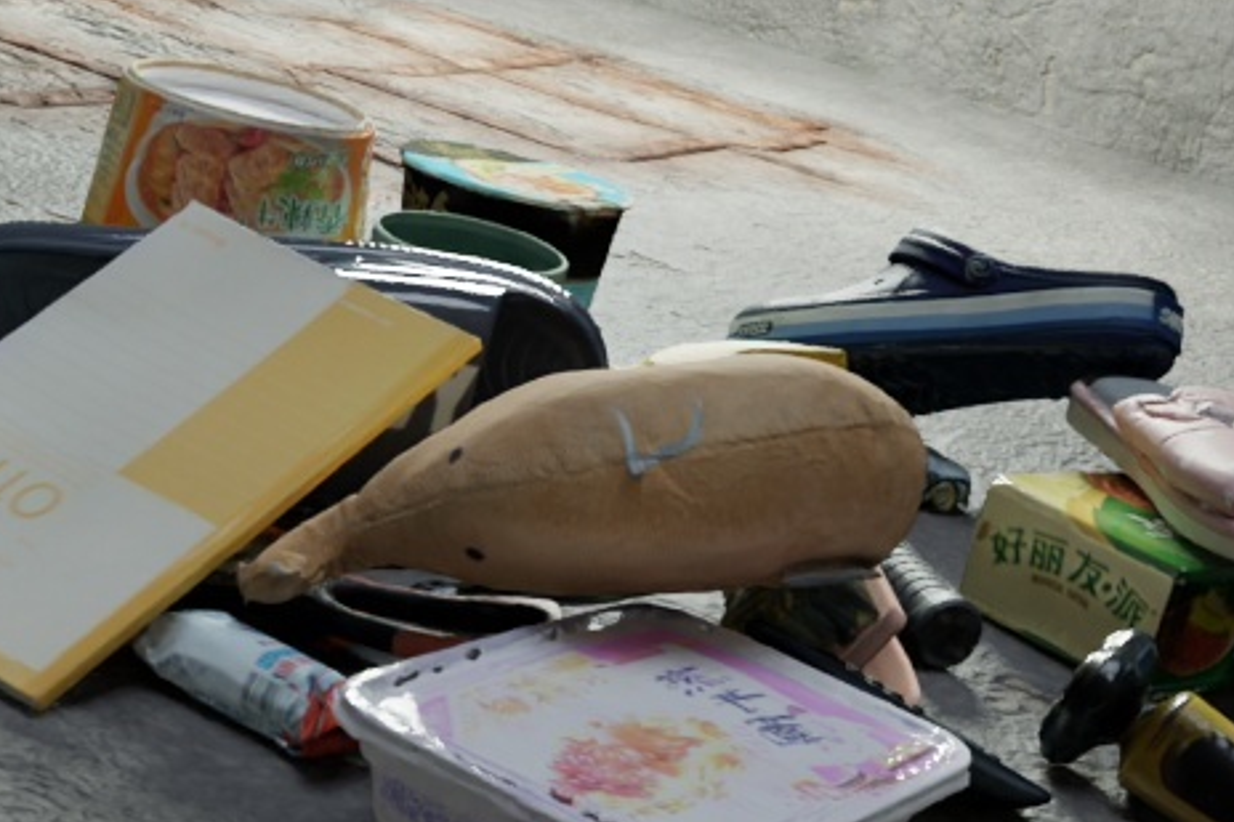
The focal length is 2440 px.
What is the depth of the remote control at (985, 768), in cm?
84.5
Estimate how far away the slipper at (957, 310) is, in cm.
125.3
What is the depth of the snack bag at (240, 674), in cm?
77.7
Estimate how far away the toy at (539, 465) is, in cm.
80.0
